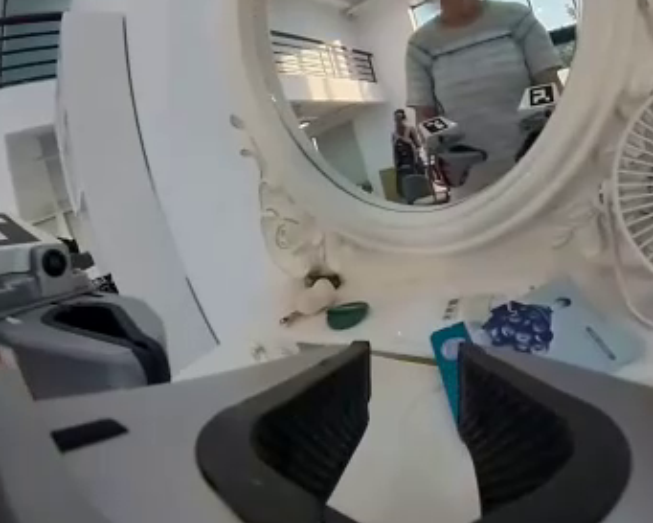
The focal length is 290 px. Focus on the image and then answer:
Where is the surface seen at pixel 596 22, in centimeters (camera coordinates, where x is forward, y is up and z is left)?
(11.3, 19.0, -20.9)

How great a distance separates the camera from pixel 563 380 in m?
0.06

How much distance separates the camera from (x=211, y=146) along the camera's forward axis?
2.094ft

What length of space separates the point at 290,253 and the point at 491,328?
0.36 meters

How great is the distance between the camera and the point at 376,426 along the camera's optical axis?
229mm

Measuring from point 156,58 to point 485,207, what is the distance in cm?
100.3

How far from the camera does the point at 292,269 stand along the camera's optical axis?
533mm

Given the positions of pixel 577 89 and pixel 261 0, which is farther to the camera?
pixel 261 0

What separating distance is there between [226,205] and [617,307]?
72.5cm

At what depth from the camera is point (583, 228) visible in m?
0.21

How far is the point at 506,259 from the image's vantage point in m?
0.28

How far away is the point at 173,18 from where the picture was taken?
58.8cm

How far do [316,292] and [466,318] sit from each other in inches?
8.33

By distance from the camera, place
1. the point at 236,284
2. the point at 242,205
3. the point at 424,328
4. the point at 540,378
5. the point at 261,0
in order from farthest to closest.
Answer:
the point at 236,284 → the point at 242,205 → the point at 261,0 → the point at 424,328 → the point at 540,378

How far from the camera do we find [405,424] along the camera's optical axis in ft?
0.71

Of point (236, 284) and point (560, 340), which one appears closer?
point (560, 340)

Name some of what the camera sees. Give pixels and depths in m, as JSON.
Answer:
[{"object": "teal pack", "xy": [449, 355], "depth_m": 0.239}, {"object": "compact", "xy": [347, 313], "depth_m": 0.364}]

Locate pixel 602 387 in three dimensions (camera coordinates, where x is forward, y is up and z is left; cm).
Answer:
(5.4, -3.9, -6.9)
